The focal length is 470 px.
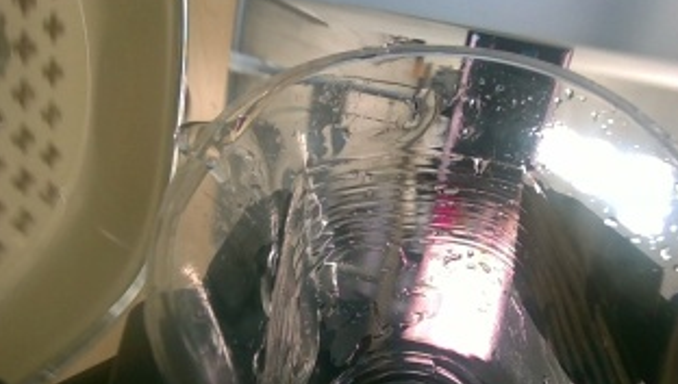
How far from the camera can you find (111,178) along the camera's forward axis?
0.163 metres

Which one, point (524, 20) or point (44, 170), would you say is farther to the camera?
point (524, 20)

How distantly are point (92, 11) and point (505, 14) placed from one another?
1527mm

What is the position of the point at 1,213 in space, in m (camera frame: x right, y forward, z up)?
(-0.094, 0.137, -0.006)

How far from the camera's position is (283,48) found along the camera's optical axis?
6.474ft

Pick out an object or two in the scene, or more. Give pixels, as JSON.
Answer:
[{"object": "clear plastic cup", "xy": [476, 261]}]

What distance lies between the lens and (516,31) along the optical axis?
1.464 m

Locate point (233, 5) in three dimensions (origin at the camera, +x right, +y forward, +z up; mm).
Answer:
(-91, 422, 164)

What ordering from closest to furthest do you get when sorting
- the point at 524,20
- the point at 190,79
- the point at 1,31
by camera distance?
the point at 1,31, the point at 190,79, the point at 524,20

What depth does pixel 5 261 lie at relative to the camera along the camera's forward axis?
142mm

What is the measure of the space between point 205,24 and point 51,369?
30.9 cm

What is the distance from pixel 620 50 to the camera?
4.558 ft

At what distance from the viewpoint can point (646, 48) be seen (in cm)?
136.3

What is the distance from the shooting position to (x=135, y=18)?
0.150 metres

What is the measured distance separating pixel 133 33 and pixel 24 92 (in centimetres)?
3.6

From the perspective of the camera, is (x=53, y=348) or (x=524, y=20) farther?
(x=524, y=20)

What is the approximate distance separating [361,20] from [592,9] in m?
0.776

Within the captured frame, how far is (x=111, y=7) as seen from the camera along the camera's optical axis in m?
0.149
